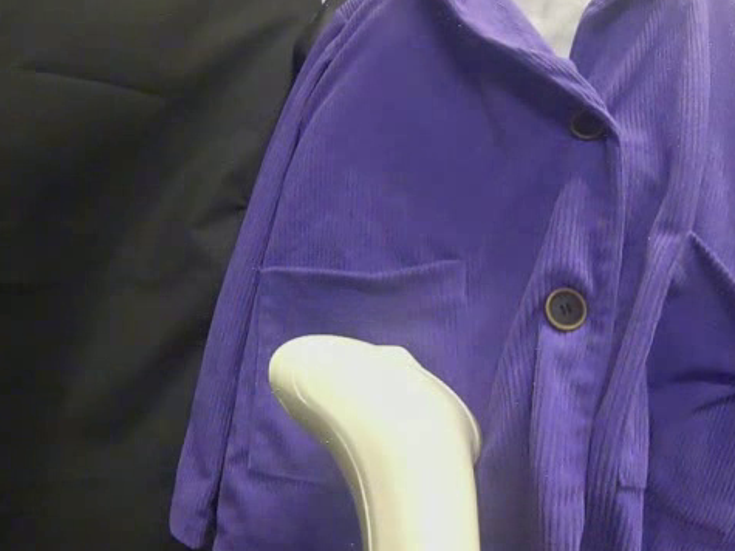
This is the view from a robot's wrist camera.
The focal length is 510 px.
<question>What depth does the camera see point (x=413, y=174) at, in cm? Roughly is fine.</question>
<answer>30 centimeters</answer>
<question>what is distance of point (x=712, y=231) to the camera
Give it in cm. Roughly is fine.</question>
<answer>23 centimeters</answer>
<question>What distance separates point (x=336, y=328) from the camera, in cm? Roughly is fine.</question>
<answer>29 centimeters</answer>
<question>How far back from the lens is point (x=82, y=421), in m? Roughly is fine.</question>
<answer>0.68 meters</answer>
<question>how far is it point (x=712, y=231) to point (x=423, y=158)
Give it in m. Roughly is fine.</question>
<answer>0.17 meters</answer>
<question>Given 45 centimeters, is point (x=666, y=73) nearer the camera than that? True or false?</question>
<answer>true</answer>
